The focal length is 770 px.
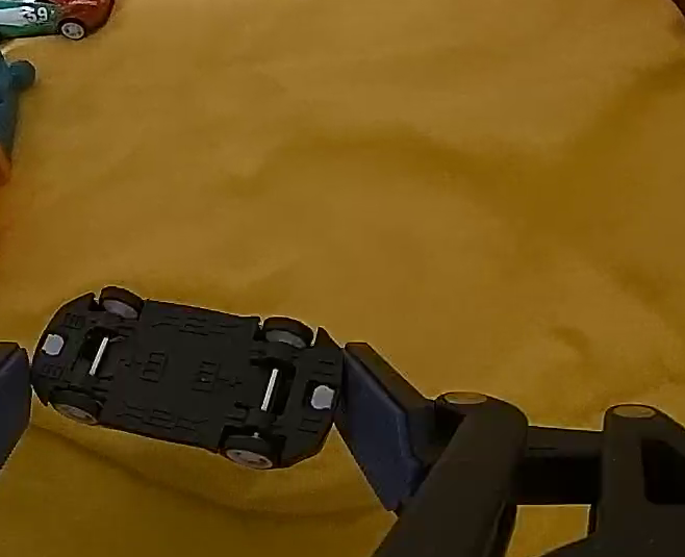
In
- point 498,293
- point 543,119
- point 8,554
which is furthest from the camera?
point 543,119

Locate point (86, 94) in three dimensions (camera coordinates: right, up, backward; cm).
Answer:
(-8.8, 6.4, -25.3)

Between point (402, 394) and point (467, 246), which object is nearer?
point (402, 394)

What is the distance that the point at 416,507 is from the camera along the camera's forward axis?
0.249 ft

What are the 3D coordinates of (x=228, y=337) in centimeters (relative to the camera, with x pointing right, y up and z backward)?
(-1.9, -1.0, -13.3)

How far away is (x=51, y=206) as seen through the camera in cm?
22.5

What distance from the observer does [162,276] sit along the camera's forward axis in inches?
8.14

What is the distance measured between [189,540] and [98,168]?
122 mm

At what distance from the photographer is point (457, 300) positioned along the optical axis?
19.5 cm

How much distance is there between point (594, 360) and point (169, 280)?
113 mm

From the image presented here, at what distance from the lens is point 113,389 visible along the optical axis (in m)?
0.12

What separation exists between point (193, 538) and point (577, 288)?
111 mm

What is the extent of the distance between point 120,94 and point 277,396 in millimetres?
161

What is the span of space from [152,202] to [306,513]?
0.10m

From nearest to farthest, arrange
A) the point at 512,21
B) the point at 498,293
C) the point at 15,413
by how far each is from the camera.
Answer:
the point at 15,413, the point at 498,293, the point at 512,21

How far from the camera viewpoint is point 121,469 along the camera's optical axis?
0.18 meters

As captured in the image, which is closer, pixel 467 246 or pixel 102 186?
pixel 467 246

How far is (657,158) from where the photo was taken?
0.664ft

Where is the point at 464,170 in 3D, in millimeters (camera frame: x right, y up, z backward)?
(34, 29, -213)

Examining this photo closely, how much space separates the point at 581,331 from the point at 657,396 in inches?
1.00

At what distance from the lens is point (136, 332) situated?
13.0cm

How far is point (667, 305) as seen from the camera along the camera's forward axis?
185mm

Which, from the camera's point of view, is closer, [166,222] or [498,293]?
[498,293]
